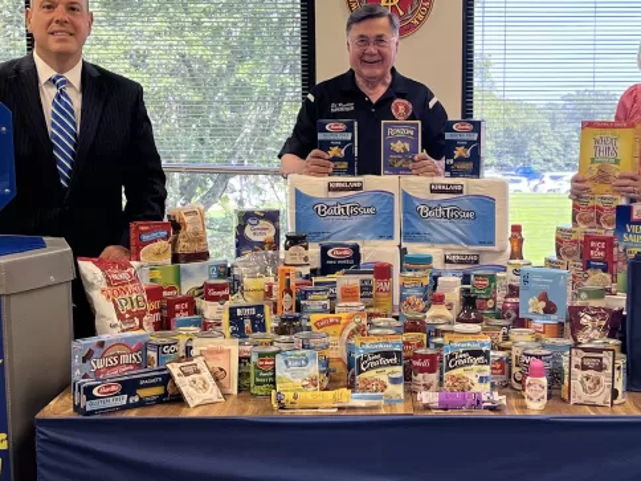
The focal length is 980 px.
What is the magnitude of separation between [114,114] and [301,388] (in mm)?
1536

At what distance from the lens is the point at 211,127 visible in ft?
17.2

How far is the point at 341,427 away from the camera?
2.07m

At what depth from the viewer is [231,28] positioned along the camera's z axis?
5.19 m

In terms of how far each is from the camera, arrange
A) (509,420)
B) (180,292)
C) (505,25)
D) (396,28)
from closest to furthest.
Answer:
(509,420) < (180,292) < (396,28) < (505,25)

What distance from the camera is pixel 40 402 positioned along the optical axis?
7.83ft

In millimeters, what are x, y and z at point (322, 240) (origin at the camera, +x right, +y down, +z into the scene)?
(8, 0, 2717)

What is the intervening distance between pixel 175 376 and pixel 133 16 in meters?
3.39

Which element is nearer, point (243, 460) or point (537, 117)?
point (243, 460)

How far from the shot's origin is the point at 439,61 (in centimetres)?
485

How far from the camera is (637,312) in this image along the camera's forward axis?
2148mm

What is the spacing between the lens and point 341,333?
7.40ft

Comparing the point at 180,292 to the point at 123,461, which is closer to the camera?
the point at 123,461

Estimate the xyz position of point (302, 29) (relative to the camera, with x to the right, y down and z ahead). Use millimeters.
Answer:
(-87, -1100, 5170)

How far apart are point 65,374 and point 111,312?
0.63 feet

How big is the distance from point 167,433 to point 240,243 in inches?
26.0

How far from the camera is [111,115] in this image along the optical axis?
131 inches

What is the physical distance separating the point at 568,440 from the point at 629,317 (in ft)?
1.08

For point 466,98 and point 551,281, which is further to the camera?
point 466,98

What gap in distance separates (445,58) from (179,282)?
2653mm

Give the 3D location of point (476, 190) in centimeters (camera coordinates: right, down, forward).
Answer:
(43, -14, 264)

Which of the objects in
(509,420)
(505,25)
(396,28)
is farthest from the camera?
(505,25)

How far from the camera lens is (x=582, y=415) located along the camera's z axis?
6.62 feet
